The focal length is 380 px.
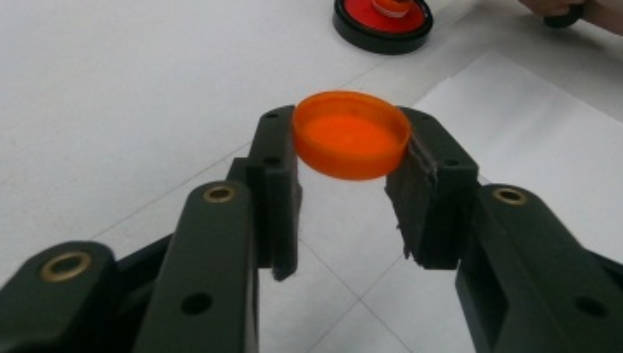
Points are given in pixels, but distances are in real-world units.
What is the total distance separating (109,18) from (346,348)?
0.781 feet

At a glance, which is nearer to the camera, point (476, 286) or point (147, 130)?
point (476, 286)

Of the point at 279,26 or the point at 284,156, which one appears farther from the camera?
the point at 279,26

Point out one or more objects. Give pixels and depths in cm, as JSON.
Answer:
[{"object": "orange round cap", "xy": [350, 134], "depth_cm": 10.9}, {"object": "disc", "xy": [381, 21], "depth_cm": 24.4}]

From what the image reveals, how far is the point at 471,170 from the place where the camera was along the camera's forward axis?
83mm

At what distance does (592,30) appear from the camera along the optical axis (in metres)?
0.290

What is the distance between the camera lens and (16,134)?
178 mm

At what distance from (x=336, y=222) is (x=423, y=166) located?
0.084m

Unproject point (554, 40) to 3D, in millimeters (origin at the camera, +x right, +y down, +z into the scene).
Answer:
(183, -102, 276)

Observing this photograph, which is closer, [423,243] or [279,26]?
[423,243]

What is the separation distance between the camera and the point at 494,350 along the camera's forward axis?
67 mm

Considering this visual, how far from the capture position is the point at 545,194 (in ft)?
0.625

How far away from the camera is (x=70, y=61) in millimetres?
211

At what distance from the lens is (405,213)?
0.328ft

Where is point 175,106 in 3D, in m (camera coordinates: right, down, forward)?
(-0.072, -0.037, 0.199)

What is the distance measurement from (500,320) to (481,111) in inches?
6.99

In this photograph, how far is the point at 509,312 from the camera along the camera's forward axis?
6.2 centimetres
